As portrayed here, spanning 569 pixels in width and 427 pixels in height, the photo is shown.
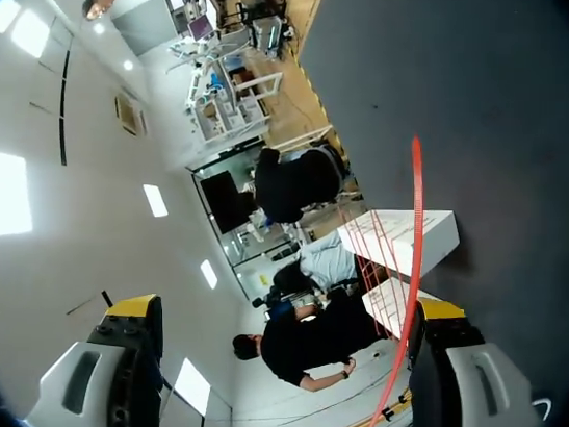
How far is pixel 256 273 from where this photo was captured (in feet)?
18.523

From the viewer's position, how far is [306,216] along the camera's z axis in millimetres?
2171

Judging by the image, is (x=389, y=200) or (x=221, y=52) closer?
(x=389, y=200)

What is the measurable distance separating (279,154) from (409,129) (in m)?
1.406

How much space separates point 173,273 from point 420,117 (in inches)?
136.70

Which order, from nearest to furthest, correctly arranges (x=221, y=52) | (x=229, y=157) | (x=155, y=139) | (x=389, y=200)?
(x=389, y=200)
(x=221, y=52)
(x=155, y=139)
(x=229, y=157)

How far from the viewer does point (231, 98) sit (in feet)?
8.855

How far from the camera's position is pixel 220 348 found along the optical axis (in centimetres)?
317.2

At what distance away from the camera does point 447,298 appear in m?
0.344

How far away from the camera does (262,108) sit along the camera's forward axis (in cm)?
424.3

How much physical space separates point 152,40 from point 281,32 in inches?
161.12

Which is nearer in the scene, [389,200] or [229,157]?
[389,200]

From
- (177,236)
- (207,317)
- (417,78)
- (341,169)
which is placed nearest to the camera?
(417,78)

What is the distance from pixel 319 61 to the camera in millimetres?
435

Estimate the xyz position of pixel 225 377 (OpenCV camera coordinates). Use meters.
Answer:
(-0.946, 2.628, 2.695)

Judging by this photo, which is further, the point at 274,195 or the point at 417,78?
the point at 274,195

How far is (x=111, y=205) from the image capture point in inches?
78.89

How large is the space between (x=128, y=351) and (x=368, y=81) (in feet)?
1.483

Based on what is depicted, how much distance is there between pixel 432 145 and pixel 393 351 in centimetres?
296.9

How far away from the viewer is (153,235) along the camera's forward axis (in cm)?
282.3

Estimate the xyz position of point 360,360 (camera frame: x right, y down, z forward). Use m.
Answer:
(1.012, 1.993, 2.342)

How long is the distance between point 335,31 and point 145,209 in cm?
336.9

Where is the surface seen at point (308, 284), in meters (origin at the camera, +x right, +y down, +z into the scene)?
(0.164, 0.494, 1.459)
